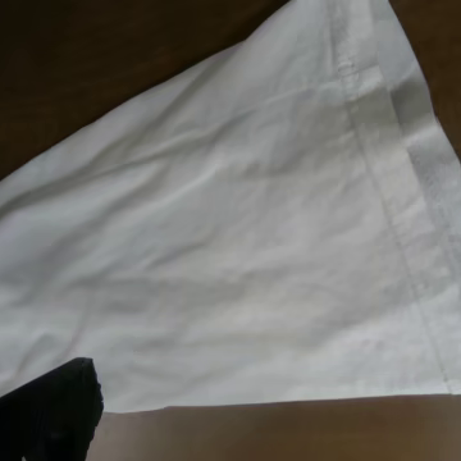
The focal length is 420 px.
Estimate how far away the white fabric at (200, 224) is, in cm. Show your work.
True span ≈ 21.0 cm
Opposite edges: (190, 70), (212, 403)
Apparent span = sqrt((212 - 190)^2 + (403 - 70)^2) = 334 px
Distance = focal length * true span / apparent span = 420 * 21.0 / 334 = 26.4 cm
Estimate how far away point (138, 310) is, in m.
0.269
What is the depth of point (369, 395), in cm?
25.1
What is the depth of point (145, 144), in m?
0.244
